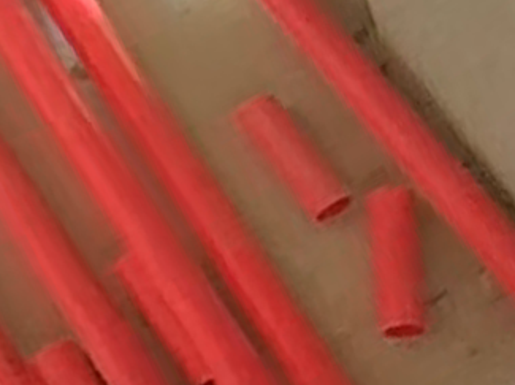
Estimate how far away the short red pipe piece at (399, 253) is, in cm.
49.2
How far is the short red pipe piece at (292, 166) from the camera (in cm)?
51.2
